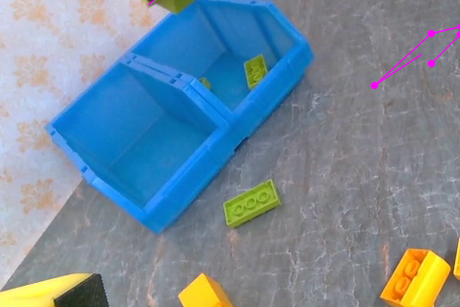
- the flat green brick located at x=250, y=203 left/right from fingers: 4.3 cm to the left
